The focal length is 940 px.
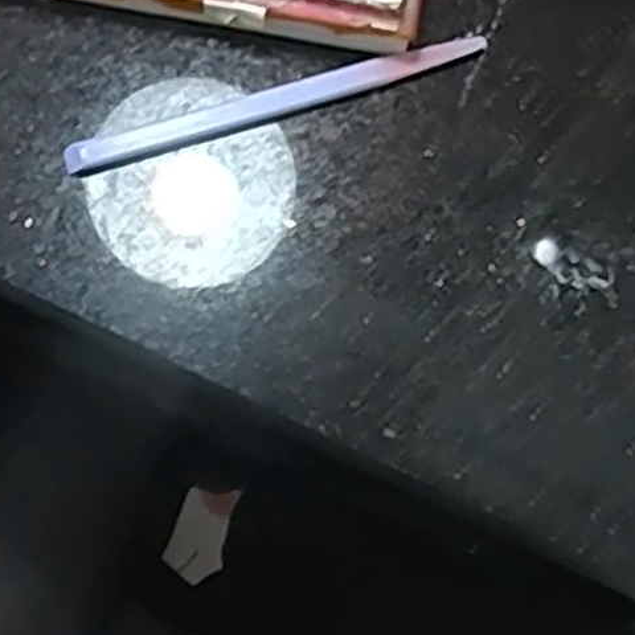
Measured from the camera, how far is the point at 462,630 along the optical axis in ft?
1.427

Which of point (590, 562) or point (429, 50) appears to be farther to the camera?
point (429, 50)

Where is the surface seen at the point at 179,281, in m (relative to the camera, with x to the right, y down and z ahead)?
(-0.042, -0.011, 0.284)

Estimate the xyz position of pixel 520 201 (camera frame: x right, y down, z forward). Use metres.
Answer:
(0.063, -0.036, 0.296)

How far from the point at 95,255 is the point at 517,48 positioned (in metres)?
0.154

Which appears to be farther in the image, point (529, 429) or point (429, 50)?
point (429, 50)

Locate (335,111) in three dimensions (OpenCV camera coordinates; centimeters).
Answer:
(0.6, -6.7, 30.2)

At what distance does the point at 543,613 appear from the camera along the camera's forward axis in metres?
0.430

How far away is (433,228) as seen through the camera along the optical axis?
0.293 m

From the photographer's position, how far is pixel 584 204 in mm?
298

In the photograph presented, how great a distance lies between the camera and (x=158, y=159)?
0.960 ft

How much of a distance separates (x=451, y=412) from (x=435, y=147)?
0.279ft

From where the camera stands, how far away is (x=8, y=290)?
11.09 inches

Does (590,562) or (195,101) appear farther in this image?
(195,101)

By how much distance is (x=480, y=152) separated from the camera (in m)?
0.301

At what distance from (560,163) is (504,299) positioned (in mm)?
50

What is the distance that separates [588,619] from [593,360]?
194 millimetres

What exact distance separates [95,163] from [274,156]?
2.20 inches

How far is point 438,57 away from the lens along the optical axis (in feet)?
1.009

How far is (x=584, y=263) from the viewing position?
29.2cm
